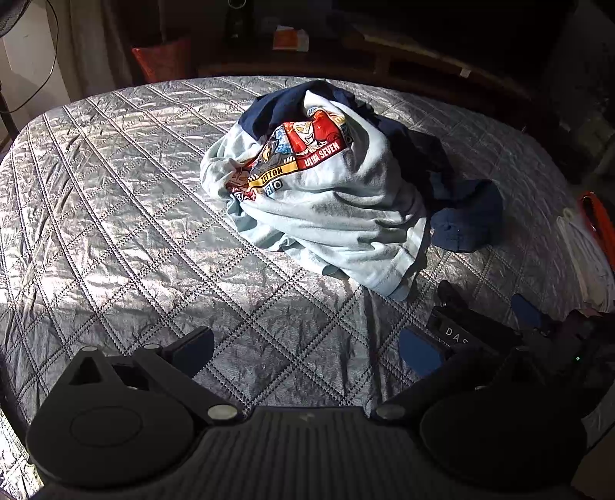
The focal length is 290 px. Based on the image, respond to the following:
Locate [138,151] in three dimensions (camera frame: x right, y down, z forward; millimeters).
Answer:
(-222, -147, 316)

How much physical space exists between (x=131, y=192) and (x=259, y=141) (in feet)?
0.526

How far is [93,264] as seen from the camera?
0.233 metres

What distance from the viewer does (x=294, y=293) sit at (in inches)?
9.76

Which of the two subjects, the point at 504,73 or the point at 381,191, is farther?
the point at 504,73

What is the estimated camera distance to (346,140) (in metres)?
0.230

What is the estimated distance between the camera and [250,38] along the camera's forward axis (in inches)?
31.81

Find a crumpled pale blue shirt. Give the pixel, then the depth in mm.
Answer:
[331, 215], 250 mm

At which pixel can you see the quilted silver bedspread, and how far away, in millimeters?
[115, 215], 264 millimeters

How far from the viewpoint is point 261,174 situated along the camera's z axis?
254 millimetres

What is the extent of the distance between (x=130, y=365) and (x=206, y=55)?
3.498 ft

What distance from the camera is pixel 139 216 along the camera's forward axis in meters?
0.267

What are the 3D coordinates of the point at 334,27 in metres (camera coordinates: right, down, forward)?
(0.108, -0.863, 0.794)

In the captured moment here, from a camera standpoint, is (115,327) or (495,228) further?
(495,228)

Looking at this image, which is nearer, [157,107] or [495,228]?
[495,228]

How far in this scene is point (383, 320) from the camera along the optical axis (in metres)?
0.245

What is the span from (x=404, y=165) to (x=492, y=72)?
42.47 inches

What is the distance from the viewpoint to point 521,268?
29.8 cm

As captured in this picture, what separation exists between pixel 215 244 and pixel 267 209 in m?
0.061
